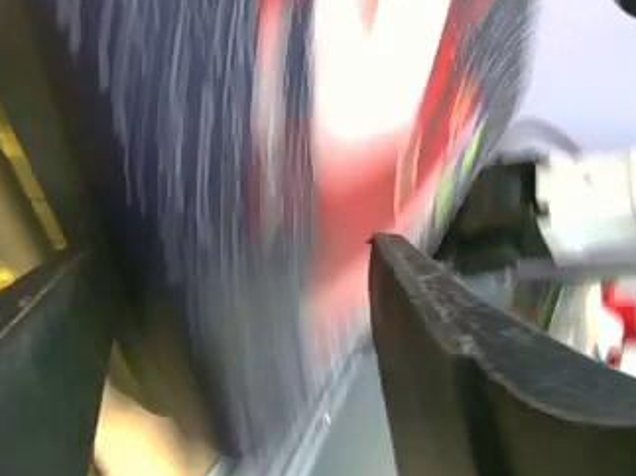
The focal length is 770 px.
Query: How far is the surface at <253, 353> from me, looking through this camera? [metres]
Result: 0.165
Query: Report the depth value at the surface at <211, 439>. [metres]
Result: 0.168
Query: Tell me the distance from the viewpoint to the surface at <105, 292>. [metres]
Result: 0.128
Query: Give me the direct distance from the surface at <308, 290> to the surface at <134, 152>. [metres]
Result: 0.068
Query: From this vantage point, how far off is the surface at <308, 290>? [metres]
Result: 0.177
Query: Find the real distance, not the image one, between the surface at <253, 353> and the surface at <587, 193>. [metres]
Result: 0.452
